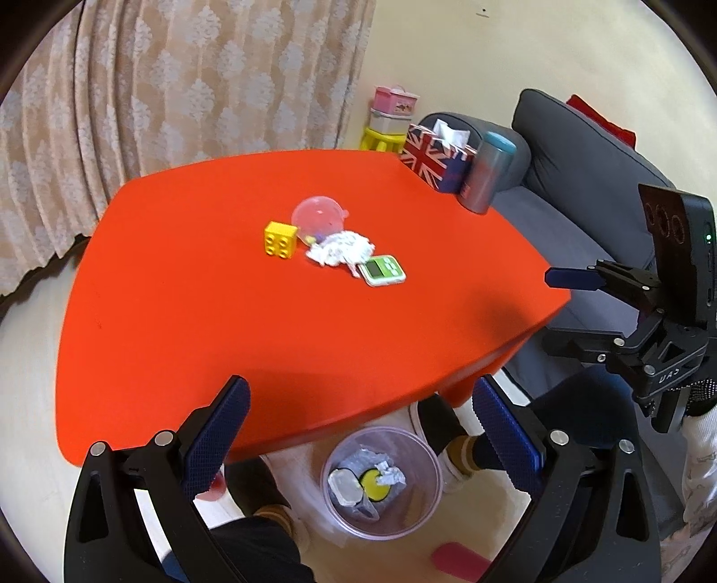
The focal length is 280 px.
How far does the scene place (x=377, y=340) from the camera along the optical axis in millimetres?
251

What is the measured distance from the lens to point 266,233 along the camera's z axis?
0.275 meters

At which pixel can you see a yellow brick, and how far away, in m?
(280,239), 0.278 m

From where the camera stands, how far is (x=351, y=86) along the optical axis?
3.474 feet

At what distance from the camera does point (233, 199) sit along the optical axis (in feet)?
1.173

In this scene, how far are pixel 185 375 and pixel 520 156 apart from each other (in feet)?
3.650

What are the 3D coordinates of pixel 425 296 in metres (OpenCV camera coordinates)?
(0.071, -0.008, 0.301)

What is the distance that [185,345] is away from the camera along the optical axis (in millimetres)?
204

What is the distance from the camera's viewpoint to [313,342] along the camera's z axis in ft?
0.771

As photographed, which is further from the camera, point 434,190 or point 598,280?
point 434,190

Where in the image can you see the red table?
(224, 323)

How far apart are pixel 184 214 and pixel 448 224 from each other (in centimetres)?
40.6

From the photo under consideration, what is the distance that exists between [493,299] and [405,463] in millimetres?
397

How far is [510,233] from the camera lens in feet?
1.526

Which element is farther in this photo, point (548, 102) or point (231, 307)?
point (548, 102)

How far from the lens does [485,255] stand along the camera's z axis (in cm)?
38.7

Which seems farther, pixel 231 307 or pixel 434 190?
pixel 434 190

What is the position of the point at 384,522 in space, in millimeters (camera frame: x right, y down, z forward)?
(45, 427, 415)

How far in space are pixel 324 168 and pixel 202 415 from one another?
1.616 ft

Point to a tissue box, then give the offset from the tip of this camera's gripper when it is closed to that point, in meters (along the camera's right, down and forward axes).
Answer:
(430, 159), offset (0.140, -0.324, 0.359)
